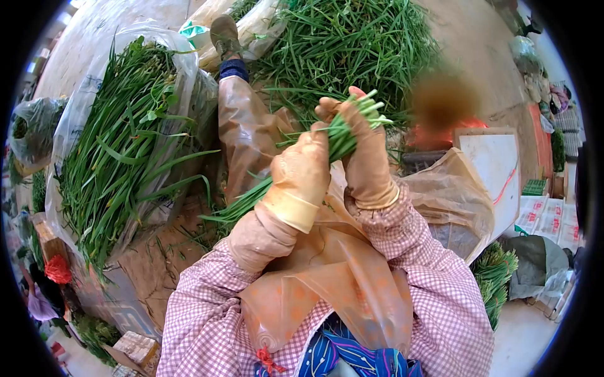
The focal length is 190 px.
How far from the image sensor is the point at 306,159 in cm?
23.8

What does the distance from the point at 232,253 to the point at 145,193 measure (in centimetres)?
21.6

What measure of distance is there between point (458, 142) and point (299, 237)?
17.52 inches

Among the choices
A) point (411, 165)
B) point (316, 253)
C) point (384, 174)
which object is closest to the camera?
point (384, 174)

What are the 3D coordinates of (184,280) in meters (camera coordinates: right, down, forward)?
(-0.178, 0.142, 0.244)

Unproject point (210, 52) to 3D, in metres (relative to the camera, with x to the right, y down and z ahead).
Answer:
(-0.308, -0.498, 0.509)

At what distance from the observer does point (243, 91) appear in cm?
46.4

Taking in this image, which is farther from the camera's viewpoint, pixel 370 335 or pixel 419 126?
pixel 419 126

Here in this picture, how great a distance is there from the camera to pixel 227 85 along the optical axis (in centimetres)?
46.0

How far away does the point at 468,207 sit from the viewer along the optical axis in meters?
0.27

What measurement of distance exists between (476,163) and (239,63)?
75.0 centimetres

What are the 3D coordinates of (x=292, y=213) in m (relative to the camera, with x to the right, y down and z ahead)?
(-0.006, 0.029, 0.244)

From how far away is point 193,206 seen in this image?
0.63 m

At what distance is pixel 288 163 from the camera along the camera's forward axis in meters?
0.24

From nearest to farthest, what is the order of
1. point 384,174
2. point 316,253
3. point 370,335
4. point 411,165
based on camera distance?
point 370,335 < point 384,174 < point 316,253 < point 411,165

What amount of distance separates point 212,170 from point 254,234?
0.48 metres

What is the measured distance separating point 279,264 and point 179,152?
31.5 centimetres

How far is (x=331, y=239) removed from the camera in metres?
0.26

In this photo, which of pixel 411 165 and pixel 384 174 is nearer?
pixel 384 174

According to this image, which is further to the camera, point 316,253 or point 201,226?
point 201,226

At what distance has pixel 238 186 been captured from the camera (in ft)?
1.28

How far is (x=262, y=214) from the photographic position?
24.9cm

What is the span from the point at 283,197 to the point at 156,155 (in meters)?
0.25
